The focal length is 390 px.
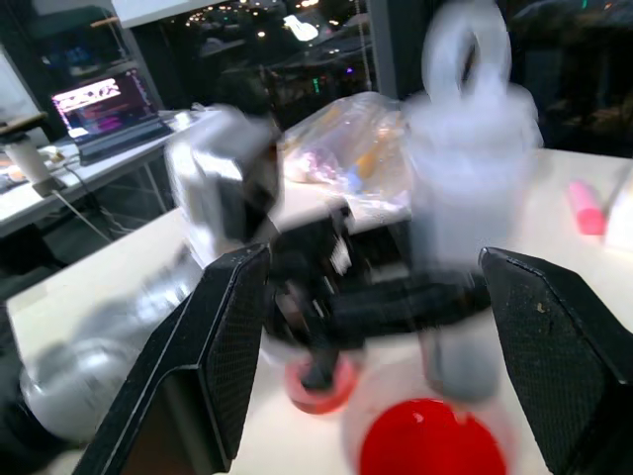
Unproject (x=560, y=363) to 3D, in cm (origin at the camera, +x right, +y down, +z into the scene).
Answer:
(4.4, 2.2, 6.9)

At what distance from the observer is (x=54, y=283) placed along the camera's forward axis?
0.68 meters

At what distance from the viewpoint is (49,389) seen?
0.23 m

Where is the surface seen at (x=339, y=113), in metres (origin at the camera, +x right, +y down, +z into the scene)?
(0.059, -0.273, 0.841)

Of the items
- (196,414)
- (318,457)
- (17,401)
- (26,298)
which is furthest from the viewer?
(26,298)

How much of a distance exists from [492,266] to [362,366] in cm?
30.3

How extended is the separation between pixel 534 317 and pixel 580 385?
1.6 cm

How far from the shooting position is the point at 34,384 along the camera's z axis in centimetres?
23.6

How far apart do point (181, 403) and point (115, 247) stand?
762 mm

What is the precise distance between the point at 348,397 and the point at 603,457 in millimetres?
305

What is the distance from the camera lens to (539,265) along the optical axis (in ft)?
0.26

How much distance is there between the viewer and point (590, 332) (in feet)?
0.21

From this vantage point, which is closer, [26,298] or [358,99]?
[26,298]

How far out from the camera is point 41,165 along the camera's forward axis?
1.28 meters

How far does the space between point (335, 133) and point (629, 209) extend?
495 mm

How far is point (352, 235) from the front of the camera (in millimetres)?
185

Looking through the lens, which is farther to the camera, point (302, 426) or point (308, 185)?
point (308, 185)

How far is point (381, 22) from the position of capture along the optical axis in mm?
1038

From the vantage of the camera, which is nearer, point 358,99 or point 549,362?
point 549,362

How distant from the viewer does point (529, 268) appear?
0.08 m

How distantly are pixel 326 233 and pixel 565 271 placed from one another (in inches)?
4.45

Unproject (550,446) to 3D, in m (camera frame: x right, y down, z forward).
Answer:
(0.045, 0.039, 0.072)

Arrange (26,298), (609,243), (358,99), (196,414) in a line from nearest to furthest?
(196,414), (609,243), (26,298), (358,99)
